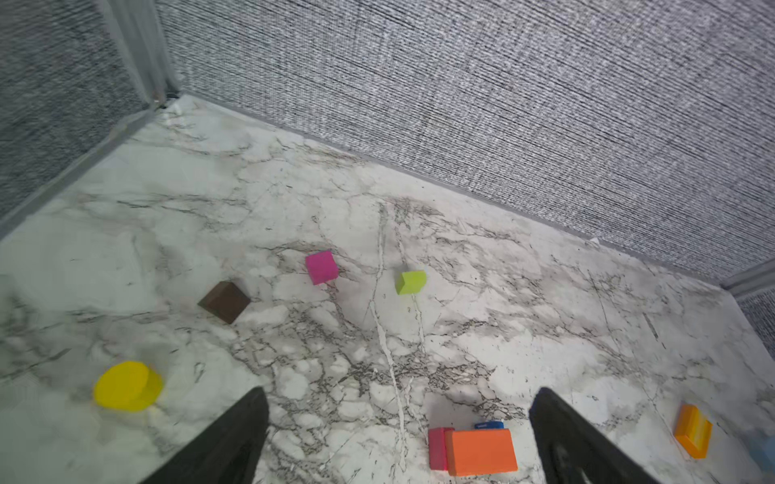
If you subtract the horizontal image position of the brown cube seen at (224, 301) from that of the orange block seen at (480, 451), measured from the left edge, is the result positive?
Yes

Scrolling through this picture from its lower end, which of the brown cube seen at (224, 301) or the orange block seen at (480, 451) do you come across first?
The orange block

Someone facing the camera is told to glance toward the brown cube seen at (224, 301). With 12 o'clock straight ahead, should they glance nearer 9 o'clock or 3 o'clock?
3 o'clock

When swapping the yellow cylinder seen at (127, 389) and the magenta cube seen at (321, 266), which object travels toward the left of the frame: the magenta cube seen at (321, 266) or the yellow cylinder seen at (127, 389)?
The magenta cube

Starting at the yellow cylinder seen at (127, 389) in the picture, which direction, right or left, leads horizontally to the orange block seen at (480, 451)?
Right

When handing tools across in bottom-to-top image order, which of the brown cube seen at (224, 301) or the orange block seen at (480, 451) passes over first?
The orange block

